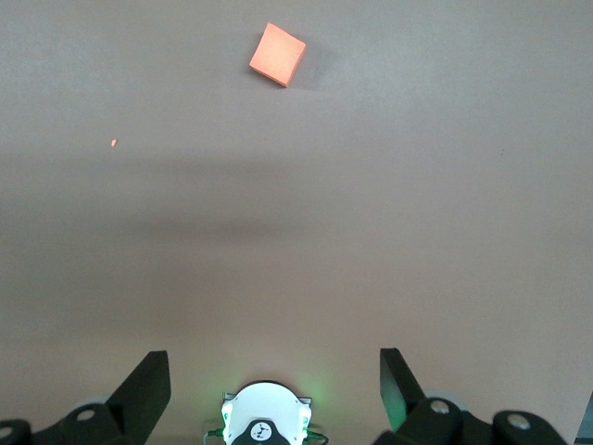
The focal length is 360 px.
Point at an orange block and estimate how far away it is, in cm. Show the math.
Position in the image: (276, 57)
Endpoints: (267, 76), (288, 33)
Size in the image = √((288 - 267)² + (76 - 33)²) = 48 px
Real size ≈ 6.5 cm
Depth = focal length × real size / size in the image = 360 × 6.5 / 48 = 48.8 cm
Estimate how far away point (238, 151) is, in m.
0.611
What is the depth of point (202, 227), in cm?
65.4
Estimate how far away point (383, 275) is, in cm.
67.5
